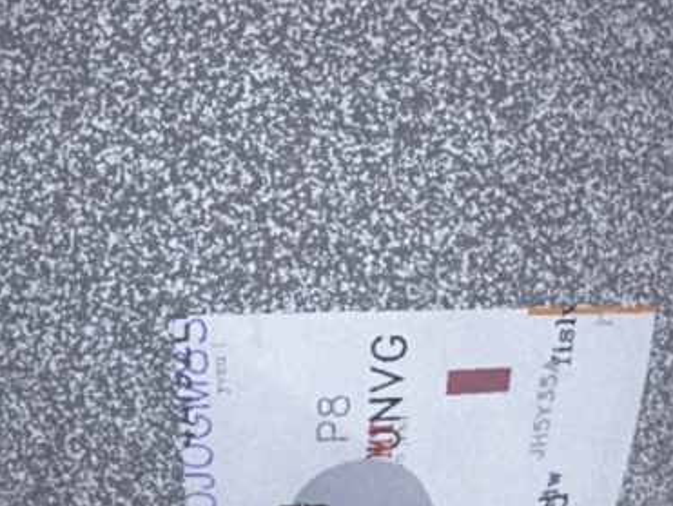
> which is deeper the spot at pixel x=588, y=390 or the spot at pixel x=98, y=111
the spot at pixel x=588, y=390
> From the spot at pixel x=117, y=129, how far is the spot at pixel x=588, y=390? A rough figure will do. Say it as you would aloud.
thirty centimetres
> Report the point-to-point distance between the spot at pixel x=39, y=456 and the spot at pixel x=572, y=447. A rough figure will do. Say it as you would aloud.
thirty-two centimetres
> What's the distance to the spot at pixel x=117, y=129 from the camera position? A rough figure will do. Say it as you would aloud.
twenty-six centimetres
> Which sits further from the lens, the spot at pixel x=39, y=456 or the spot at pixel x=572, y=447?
the spot at pixel x=572, y=447
